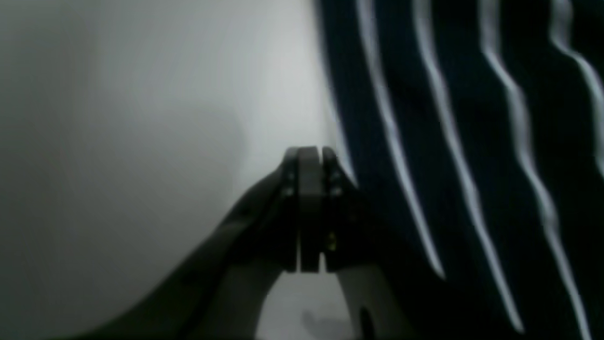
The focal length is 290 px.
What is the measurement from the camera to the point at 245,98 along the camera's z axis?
6.43 inches

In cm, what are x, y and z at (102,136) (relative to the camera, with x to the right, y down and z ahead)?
(-13.8, -2.3, 20.6)

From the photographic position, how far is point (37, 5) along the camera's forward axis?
0.744ft

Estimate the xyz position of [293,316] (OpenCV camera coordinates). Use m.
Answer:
(-0.005, 0.088, 0.173)

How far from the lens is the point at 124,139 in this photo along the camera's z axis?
198mm

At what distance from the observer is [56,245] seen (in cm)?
23.8

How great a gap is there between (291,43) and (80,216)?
20.4 cm

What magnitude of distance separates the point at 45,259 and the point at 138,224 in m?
0.123

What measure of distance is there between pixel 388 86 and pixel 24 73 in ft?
0.922

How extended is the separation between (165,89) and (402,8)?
140mm

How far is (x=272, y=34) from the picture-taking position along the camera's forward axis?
15.6 centimetres

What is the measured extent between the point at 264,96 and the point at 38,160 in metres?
0.209

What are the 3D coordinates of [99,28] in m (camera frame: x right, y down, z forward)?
(-0.135, -0.094, 0.200)

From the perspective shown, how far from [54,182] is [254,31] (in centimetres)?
20.3

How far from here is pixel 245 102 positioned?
16.4 centimetres

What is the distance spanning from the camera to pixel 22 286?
26.5 cm

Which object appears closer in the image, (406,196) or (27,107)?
(406,196)

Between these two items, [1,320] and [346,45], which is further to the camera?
[1,320]

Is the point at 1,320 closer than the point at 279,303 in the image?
No

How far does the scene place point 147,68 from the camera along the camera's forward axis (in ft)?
0.608

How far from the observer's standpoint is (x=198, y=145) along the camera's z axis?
0.577 ft
